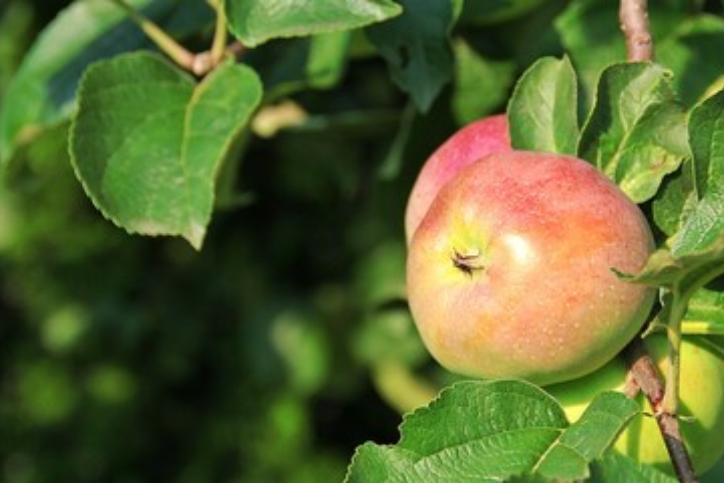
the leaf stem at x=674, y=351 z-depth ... 67.6 centimetres
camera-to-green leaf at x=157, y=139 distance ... 81.7 centimetres
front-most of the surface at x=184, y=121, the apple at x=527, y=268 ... the apple at x=527, y=268
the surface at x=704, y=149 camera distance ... 68.1 centimetres
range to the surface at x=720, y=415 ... 71.6 centimetres
